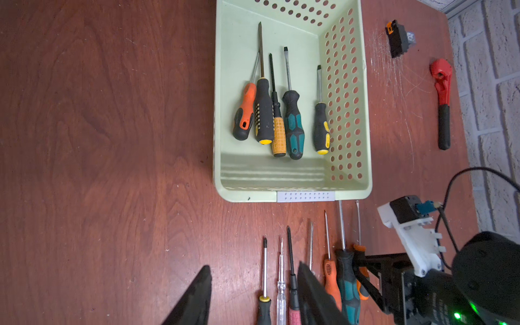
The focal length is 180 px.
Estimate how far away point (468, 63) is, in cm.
55.0
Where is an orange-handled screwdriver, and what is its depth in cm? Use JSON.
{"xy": [331, 285], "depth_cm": 28.6}
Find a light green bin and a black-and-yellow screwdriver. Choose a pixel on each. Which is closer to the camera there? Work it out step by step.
Light green bin: at (317, 27), depth: about 33.5 cm
Black-and-yellow screwdriver: at (264, 117), depth: about 26.6 cm
Depths: 26.6 < 33.5
Closer to the camera: black-and-yellow screwdriver
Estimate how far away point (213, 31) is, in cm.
27.5
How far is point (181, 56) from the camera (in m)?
0.256
